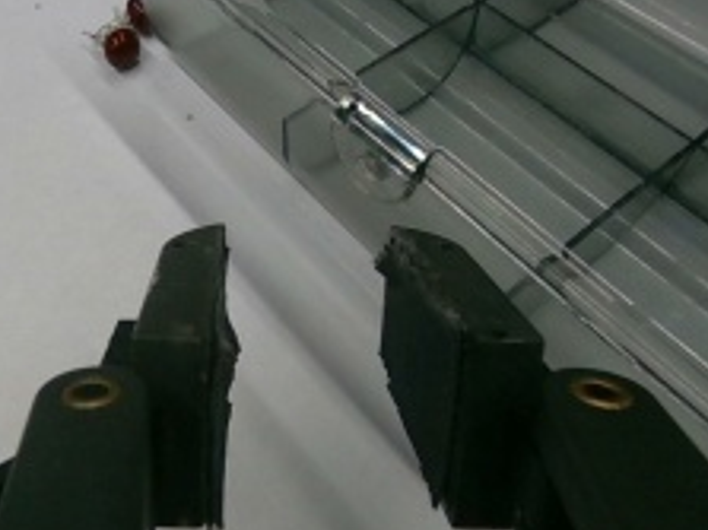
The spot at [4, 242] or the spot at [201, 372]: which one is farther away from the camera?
the spot at [4, 242]
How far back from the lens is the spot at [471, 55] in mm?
185 mm
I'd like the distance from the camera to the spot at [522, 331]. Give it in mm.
76 mm
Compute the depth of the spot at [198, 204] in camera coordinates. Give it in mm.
168 mm
